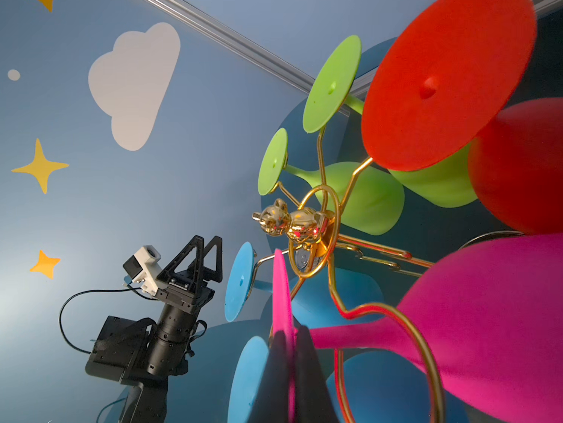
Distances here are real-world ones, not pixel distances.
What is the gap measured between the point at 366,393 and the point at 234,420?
0.331ft

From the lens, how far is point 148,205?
665 mm

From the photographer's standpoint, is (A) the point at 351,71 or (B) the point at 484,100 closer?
(B) the point at 484,100

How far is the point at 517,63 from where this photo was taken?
3.03 inches

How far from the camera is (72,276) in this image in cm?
62.7

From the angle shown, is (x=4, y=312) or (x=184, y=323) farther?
(x=4, y=312)

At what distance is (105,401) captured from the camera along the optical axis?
691mm

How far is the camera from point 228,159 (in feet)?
2.363

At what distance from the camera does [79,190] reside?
0.609 metres

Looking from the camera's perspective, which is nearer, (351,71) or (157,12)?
(351,71)

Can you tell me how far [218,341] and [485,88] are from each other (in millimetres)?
838

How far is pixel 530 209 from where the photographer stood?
139 mm

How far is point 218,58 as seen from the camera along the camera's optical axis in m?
0.675

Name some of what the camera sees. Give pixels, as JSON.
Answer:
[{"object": "wine glass rack", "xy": [312, 227]}]

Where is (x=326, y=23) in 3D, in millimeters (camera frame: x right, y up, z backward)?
(94, 367, -507)

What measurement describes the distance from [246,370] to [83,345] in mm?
684

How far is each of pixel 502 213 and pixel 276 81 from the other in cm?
70.5

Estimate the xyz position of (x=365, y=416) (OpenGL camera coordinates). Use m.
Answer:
(0.062, -0.140, -0.194)
